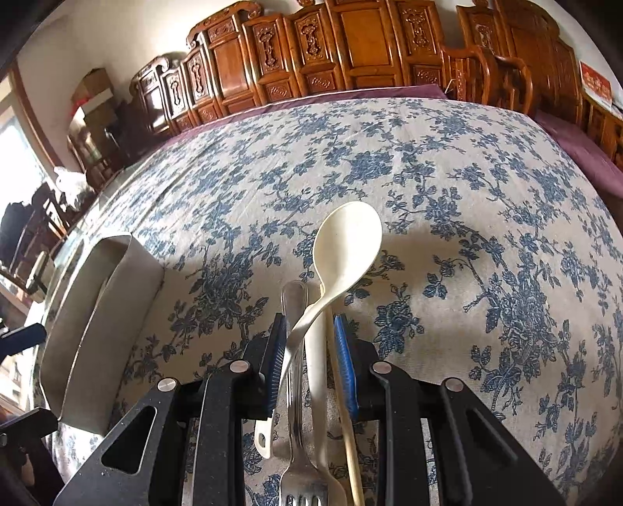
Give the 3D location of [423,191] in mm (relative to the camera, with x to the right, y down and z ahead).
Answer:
(105, -66, 198)

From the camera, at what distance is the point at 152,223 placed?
302 mm

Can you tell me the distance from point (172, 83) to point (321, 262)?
1.704 m

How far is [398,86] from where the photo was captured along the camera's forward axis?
31.18 inches

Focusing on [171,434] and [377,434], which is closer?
[171,434]

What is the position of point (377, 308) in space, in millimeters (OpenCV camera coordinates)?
(42, 29, 145)

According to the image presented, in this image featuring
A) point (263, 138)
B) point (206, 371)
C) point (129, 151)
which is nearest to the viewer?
point (206, 371)

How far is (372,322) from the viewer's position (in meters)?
0.140

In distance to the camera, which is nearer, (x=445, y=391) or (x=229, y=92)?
(x=445, y=391)

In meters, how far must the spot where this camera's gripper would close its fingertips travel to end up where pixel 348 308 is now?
0.032

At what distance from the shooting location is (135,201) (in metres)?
0.399

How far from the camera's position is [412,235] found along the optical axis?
17.2 cm

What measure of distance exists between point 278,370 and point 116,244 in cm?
26.3

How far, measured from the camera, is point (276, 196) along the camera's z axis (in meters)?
0.247

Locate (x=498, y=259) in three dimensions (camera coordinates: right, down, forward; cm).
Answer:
(14.0, -0.3, 13.8)

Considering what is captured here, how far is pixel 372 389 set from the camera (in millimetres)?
69

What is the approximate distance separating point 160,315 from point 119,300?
4.3cm

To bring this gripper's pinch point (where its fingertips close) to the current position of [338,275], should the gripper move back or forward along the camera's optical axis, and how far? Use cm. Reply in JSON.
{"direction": "forward", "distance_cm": 2.4}

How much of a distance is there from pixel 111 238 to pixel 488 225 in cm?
38.9

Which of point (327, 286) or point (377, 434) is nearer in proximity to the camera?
point (377, 434)

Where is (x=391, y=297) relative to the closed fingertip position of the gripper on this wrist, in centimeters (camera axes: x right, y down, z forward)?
(5.1, -1.4, 1.8)

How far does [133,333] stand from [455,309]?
0.868 ft

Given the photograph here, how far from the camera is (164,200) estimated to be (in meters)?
0.338

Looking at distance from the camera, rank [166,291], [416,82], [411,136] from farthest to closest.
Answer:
[416,82]
[411,136]
[166,291]

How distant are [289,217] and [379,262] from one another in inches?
3.80

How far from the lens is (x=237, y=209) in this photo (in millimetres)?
250

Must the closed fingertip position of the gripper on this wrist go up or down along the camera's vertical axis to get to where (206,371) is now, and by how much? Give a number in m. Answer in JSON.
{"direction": "down", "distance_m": 0.040}
